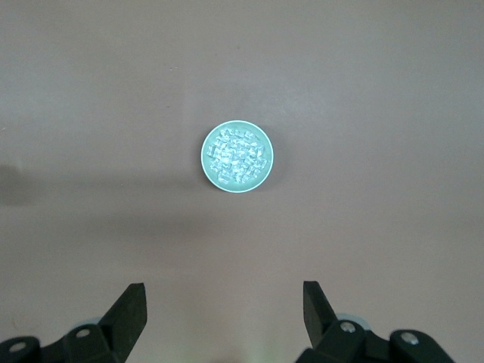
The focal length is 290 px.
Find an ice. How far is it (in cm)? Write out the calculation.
Pixel: (238, 154)
Opposite edges: (230, 129), (243, 183)
Size in pixels = √((243 − 230)² + (183 − 129)²) = 56 px
Actual size ≈ 10.9 cm
Depth = focal length × actual size / size in pixels = 290 × 10.9 / 56 = 56.4 cm
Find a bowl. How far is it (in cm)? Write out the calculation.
Pixel: (206, 158)
Opposite edges: (201, 156), (274, 156)
Size in pixels = 274 − 201 = 73 px
Actual size ≈ 13.8 cm
Depth = focal length × actual size / size in pixels = 290 × 13.8 / 73 = 54.8 cm
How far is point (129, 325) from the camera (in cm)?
12.9
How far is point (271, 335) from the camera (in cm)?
66.7
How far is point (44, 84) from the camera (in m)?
0.556
